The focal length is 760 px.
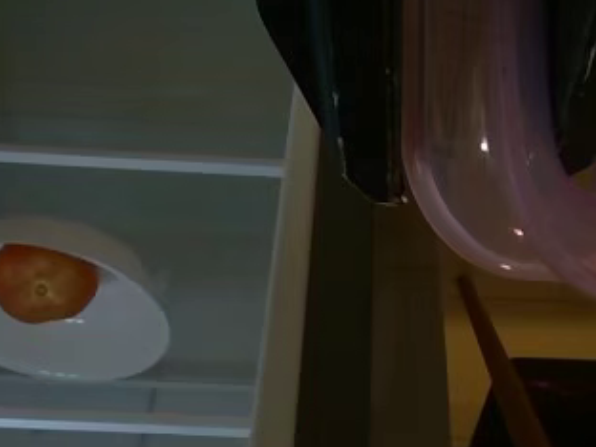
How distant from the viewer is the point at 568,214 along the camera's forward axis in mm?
92

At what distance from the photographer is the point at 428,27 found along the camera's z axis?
8.2cm

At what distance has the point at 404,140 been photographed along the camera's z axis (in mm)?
89

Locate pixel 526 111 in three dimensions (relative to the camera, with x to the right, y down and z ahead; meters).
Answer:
(0.026, -0.013, 0.085)

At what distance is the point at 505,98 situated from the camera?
3.33 inches

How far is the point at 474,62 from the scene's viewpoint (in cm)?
8.5

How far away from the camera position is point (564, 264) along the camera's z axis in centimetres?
9.3

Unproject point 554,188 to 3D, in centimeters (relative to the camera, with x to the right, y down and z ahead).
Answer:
(3.2, -0.4, 9.0)

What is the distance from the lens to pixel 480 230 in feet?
0.31

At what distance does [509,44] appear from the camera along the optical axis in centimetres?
8.2

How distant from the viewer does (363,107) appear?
0.275 ft

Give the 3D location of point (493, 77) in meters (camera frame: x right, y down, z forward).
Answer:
(0.022, -0.017, 0.084)
